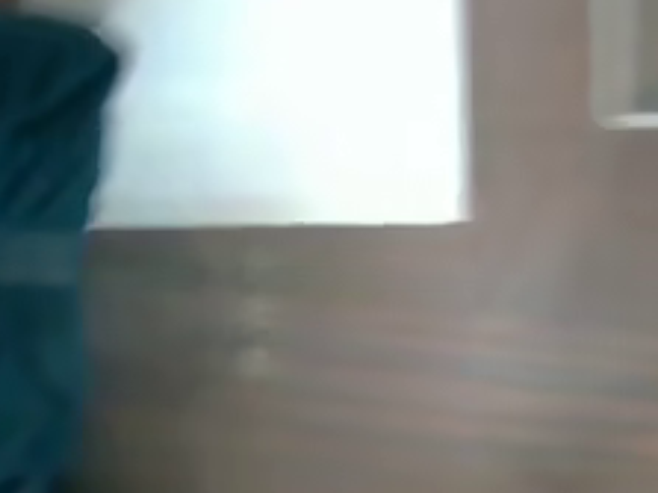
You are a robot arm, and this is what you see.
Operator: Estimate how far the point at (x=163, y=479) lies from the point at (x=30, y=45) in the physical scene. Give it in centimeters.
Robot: 13.2 cm
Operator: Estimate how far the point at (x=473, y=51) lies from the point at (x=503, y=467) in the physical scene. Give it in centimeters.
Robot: 11.4 cm
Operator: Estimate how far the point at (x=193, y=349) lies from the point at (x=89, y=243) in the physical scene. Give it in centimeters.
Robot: 4.4 cm
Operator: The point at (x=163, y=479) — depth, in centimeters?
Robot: 29.7 cm
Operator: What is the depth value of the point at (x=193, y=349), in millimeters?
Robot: 288 mm
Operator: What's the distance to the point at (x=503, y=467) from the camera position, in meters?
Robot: 0.263 m
